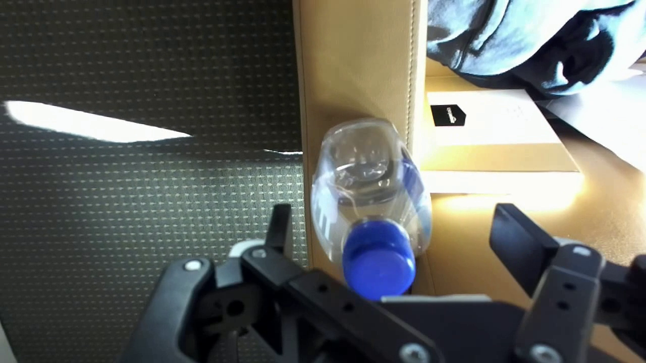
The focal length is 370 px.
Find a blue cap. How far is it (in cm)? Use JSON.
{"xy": [377, 252], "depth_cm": 15.2}
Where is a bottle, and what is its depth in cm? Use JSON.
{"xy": [384, 232], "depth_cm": 15.7}
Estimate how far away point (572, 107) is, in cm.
46.3
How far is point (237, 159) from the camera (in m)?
1.027
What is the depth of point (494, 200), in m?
0.381
